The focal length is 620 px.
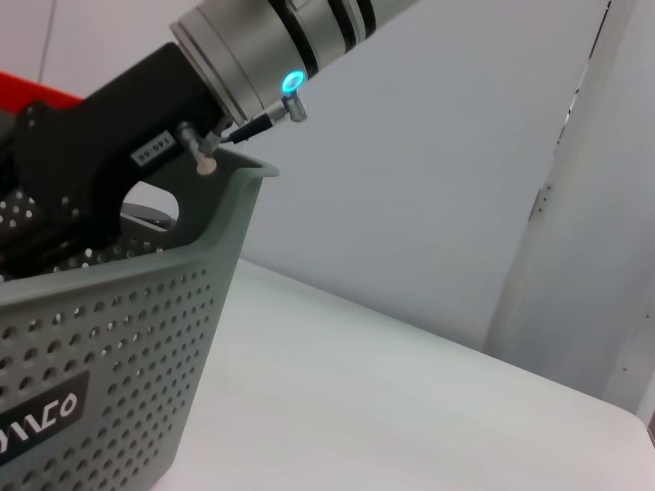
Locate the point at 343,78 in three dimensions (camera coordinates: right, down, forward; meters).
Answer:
(0.030, -0.231, 0.843)

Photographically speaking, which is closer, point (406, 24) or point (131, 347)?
point (131, 347)

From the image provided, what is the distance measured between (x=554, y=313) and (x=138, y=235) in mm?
619

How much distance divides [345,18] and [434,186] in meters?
0.56

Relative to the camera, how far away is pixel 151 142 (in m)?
0.28

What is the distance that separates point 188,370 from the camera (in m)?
0.34

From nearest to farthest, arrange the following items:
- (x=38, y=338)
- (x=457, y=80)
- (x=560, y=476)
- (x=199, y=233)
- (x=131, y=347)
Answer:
(x=38, y=338), (x=131, y=347), (x=199, y=233), (x=560, y=476), (x=457, y=80)

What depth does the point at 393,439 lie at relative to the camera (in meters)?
0.51

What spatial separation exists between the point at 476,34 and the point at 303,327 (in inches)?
16.97

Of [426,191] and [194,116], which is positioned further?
[426,191]

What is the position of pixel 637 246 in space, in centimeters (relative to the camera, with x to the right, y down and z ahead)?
(40.2, -0.4, 80.2)

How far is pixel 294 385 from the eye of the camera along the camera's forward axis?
1.793 ft

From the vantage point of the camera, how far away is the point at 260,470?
40.9cm

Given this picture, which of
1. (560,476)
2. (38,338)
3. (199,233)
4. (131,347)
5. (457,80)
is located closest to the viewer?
(38,338)

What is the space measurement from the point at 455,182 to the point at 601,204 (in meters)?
0.18

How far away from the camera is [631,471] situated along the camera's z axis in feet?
1.92

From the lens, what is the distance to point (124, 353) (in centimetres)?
25.7

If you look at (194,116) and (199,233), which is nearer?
(194,116)

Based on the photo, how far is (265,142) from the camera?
2.899 feet

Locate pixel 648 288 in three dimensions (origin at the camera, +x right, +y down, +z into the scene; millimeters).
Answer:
(419, 51, 806)

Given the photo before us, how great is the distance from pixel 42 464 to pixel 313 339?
0.45 meters

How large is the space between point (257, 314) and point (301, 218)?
23.1 cm

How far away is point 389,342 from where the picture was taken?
73.9 cm
